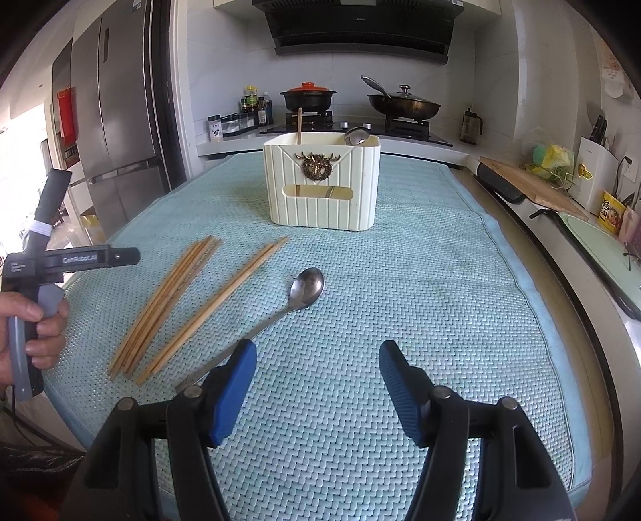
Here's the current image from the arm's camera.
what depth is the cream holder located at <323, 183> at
31.1 centimetres
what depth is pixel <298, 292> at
24.1 centimetres
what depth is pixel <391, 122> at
83.7 centimetres
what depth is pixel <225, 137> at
88.6 centimetres
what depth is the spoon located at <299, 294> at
24.0 centimetres
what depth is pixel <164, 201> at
49.9 centimetres
